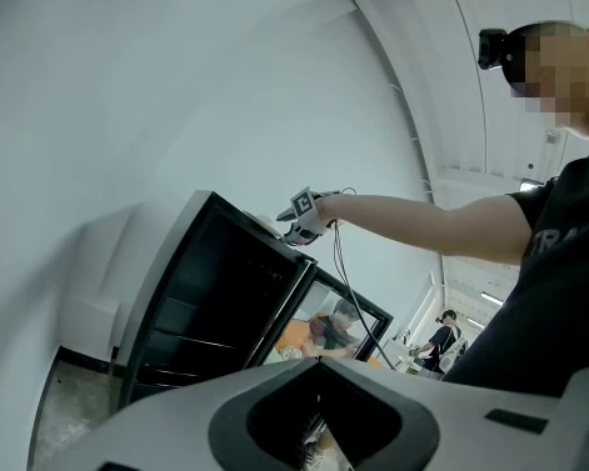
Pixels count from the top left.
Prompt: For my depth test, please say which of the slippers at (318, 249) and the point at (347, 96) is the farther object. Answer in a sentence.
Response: I can't find the slippers in this picture.

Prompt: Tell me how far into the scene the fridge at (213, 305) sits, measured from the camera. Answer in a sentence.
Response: The estimated depth of the fridge at (213, 305) from the camera is 0.73 metres.

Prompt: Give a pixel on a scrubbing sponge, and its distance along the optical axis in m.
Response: I can't see the scrubbing sponge here.

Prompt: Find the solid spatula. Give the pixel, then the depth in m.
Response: I can't answer that: there isn't a solid spatula in the photo.

